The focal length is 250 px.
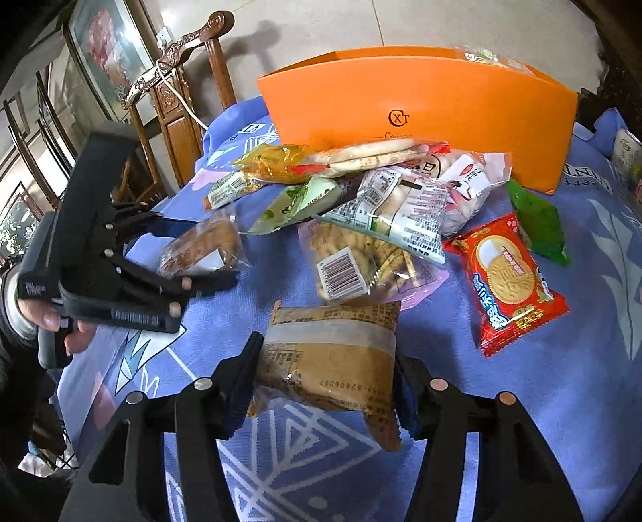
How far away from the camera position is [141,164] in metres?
1.066

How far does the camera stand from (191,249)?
7.41 inches

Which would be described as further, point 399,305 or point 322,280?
point 322,280

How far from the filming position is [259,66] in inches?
18.09

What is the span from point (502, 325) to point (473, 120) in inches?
6.79

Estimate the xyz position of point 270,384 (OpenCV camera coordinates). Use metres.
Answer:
(-0.020, 0.043, 0.088)

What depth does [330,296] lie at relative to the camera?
13.1 centimetres

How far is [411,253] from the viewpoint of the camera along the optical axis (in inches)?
4.60

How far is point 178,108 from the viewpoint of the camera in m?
0.497

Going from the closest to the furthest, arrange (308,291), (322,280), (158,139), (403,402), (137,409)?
1. (137,409)
2. (403,402)
3. (322,280)
4. (308,291)
5. (158,139)

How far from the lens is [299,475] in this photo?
9.6 cm

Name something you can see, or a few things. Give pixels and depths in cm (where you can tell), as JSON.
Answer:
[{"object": "dark green packet", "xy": [538, 221]}, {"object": "brown cake", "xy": [201, 249], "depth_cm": 18.3}, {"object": "orange box", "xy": [421, 105], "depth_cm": 17.0}, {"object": "tan packet", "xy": [329, 361], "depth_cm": 8.5}, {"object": "red biscuit packet", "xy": [506, 285], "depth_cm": 11.0}, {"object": "cloth", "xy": [562, 402]}]

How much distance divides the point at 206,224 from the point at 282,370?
0.166 m

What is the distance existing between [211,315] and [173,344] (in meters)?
0.043

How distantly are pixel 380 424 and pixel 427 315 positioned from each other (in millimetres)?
79

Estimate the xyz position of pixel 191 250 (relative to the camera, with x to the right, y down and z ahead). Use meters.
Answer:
(-0.110, -0.019, 0.187)

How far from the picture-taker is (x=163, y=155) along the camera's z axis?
0.861 m

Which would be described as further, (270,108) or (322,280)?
(270,108)
